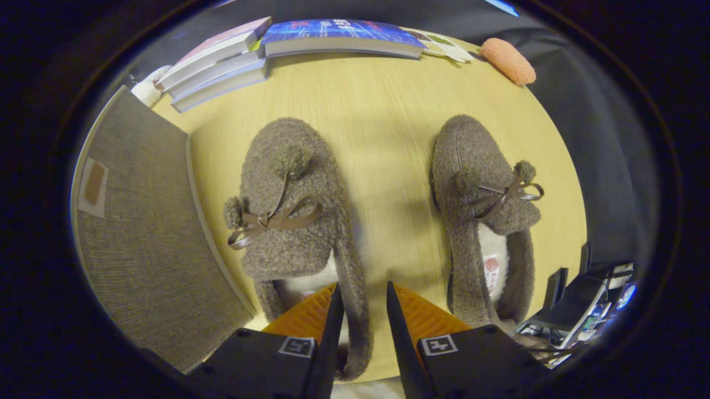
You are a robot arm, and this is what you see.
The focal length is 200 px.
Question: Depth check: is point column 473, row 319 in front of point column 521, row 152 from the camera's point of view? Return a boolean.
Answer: true

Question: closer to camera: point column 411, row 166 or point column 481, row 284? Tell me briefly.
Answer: Should be point column 481, row 284.

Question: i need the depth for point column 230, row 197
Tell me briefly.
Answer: Estimated at 6.7 inches.

